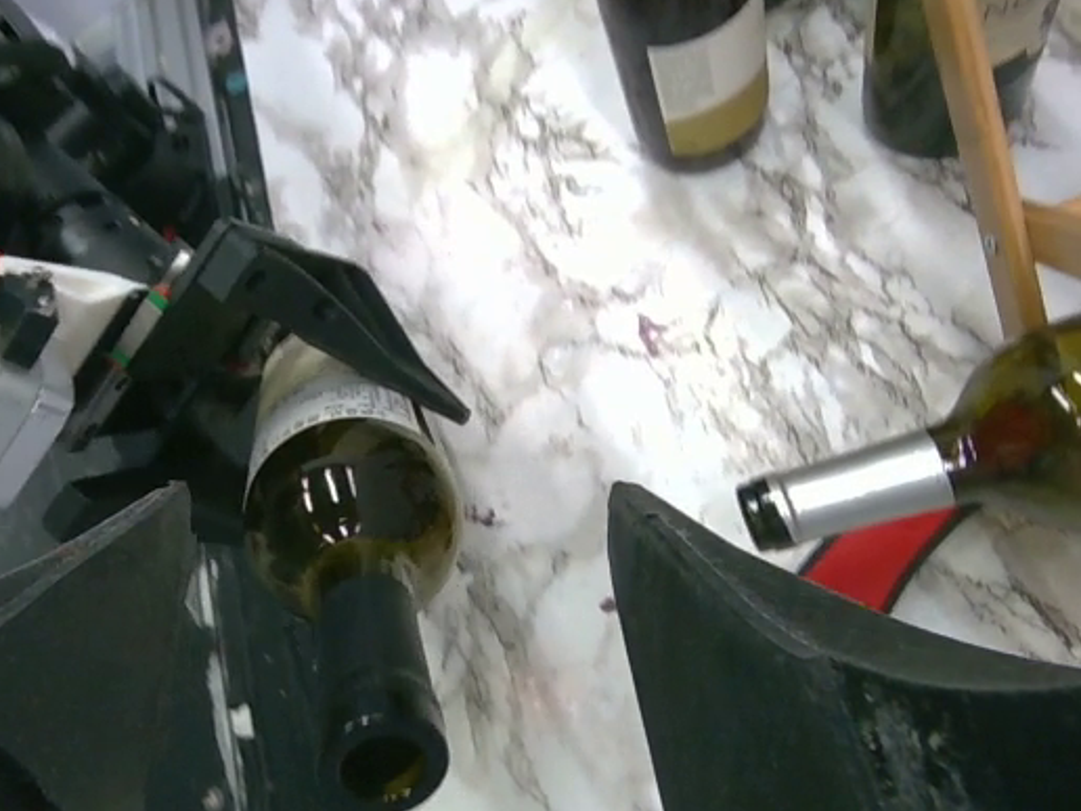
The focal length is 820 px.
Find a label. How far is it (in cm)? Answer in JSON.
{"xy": [709, 78], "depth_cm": 39.8}
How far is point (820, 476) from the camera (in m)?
0.298
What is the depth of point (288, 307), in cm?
27.1
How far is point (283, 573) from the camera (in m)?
0.258
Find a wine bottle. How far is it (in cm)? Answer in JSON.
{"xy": [350, 516], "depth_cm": 24.9}
